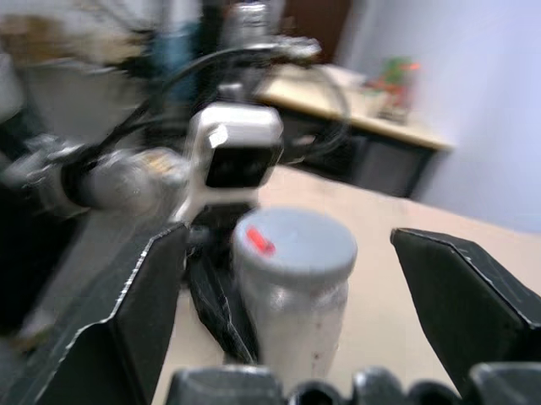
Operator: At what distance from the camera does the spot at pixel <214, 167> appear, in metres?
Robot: Approximately 0.180 m.
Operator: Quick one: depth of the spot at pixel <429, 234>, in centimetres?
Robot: I'd say 8.8 cm.
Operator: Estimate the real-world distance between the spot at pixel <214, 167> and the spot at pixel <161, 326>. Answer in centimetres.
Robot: Looks like 11.5 cm.
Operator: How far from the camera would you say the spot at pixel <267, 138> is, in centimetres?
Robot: The spot at pixel <267, 138> sits about 17.8 cm away.
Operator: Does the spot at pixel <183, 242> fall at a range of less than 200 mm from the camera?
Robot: yes
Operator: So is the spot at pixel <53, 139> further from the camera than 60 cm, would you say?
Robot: no
